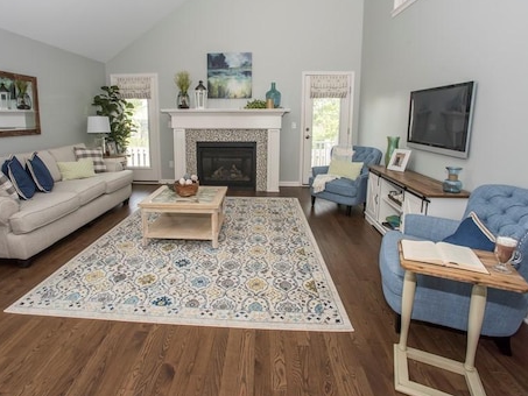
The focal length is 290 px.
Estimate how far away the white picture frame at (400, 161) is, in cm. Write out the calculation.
Opposite edges: (402, 148), (395, 171)
Actual size: about 28.1 cm
Apparent size = sqrt((402 - 395)^2 + (171 - 148)^2) = 24 px
Distance = focal length * actual size / apparent size = 290 * 28.1 / 24 = 339.5 cm
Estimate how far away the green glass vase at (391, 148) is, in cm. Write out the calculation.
Opposite edges: (389, 136), (386, 167)
Actual size: about 39.8 cm
Apparent size = sqrt((389 - 386)^2 + (167 - 136)^2) = 31 px
Distance = focal length * actual size / apparent size = 290 * 39.8 / 31 = 372.3 cm
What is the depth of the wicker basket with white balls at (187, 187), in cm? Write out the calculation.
Opposite edges: (171, 186), (199, 186)
Actual size: about 29.1 cm
Apparent size = 199 - 171 = 28 px
Distance = focal length * actual size / apparent size = 290 * 29.1 / 28 = 301.4 cm
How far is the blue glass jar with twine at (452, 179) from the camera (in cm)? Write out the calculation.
Opposite edges: (452, 166), (452, 192)
Actual size: about 22.9 cm
Apparent size = 192 - 166 = 26 px
Distance = focal length * actual size / apparent size = 290 * 22.9 / 26 = 255.4 cm
